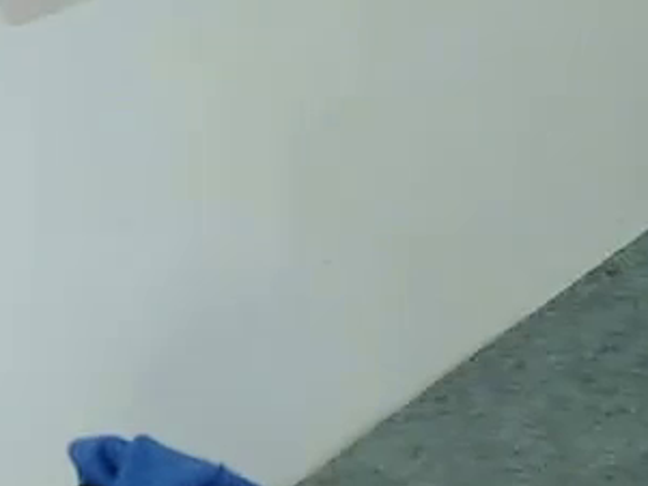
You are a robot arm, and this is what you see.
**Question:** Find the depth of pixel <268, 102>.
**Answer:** 22.1 in.

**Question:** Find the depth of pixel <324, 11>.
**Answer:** 22.4 in.

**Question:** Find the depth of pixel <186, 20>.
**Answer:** 20.7 in.

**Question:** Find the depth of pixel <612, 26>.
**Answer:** 27.3 in.

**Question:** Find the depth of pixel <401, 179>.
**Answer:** 24.6 in.

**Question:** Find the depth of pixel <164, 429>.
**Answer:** 22.4 in.

